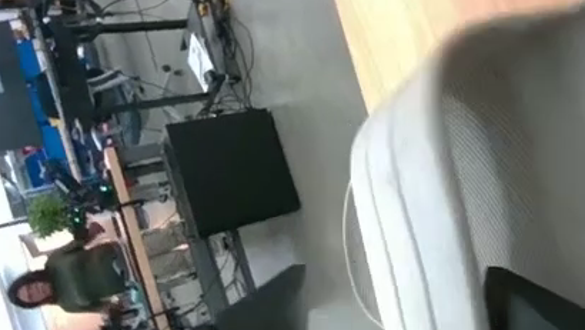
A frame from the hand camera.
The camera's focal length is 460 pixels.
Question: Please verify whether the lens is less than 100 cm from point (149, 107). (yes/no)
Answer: No.

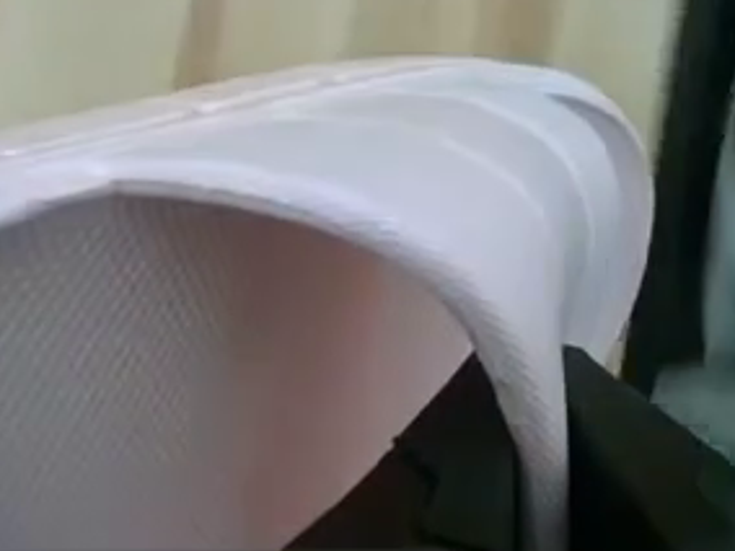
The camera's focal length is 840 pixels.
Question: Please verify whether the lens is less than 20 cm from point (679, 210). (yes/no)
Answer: No.

